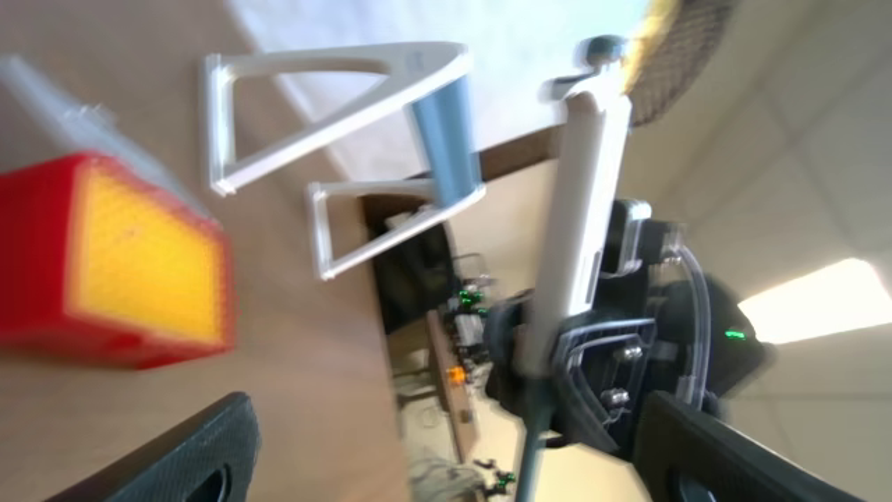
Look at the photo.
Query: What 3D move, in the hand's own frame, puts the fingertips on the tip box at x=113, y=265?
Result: 16.6 cm left, 3.0 cm down, 11.3 cm forward
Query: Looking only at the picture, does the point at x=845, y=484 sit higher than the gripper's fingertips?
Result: No
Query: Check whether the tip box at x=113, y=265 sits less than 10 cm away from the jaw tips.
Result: No
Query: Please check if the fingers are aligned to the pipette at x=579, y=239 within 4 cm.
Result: No
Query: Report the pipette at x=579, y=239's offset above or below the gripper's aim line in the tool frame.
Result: 2.2 cm down
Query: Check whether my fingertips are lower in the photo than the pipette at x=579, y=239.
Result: Yes
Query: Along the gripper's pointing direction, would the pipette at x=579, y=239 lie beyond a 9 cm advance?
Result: Yes
